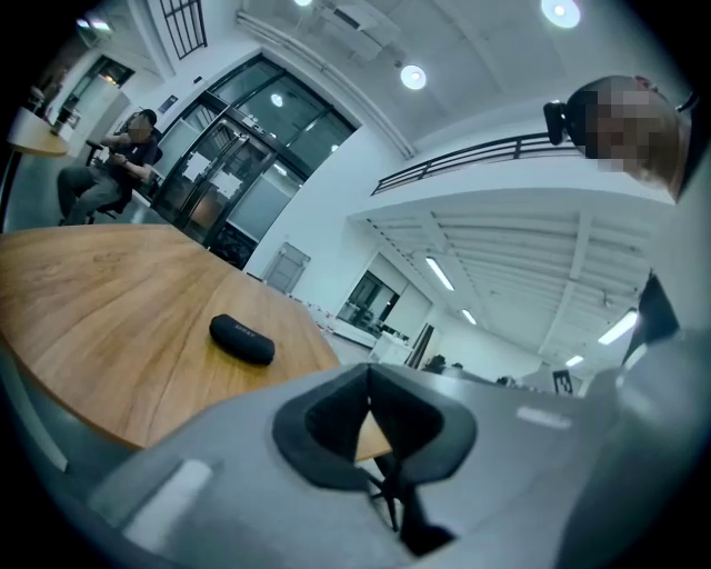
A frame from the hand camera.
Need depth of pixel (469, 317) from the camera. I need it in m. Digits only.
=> 4.306
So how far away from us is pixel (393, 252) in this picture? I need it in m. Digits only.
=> 4.255
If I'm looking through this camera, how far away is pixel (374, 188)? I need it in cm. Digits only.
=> 360.2
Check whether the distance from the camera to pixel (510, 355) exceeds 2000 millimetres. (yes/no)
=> yes
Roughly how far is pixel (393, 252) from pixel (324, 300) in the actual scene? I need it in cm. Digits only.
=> 211.2
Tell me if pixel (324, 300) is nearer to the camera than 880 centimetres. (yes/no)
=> yes
